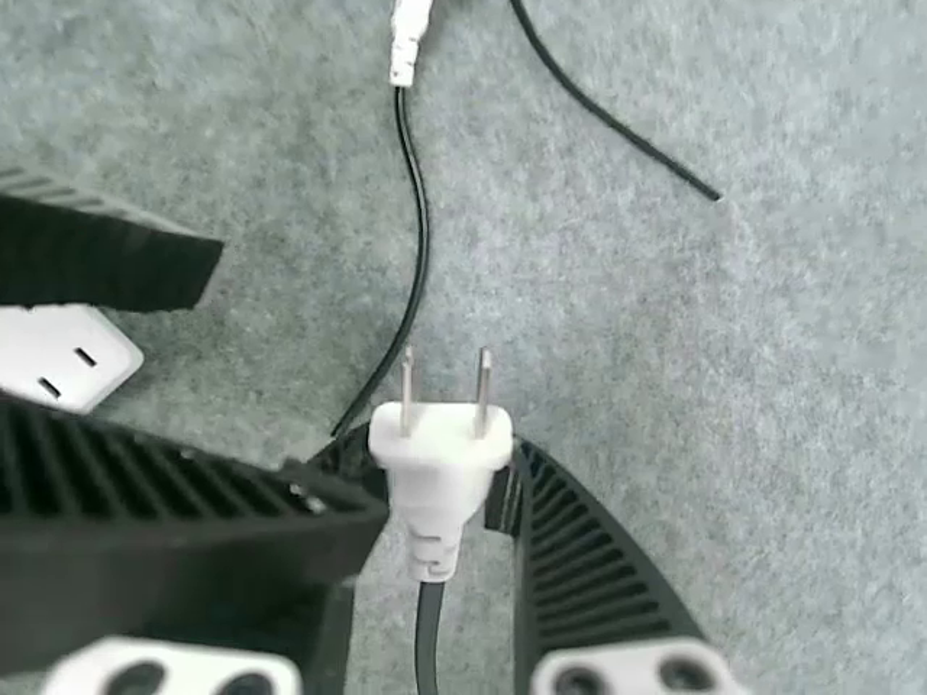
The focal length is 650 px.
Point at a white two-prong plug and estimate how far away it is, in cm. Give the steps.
Location: (439, 452)
Edge pixels: (368, 442), (485, 499)
Span in the image = sqrt((485 - 368)^2 + (499 - 442)^2) = 130 px
True span: about 2.3 cm
Depth = focal length * true span / span in the image = 650 * 2.3 / 130 = 11.5 cm
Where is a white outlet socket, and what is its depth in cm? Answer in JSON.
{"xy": [60, 359], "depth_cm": 18.0}
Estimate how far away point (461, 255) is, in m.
0.239
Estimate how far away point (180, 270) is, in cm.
11.5
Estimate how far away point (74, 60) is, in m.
0.194
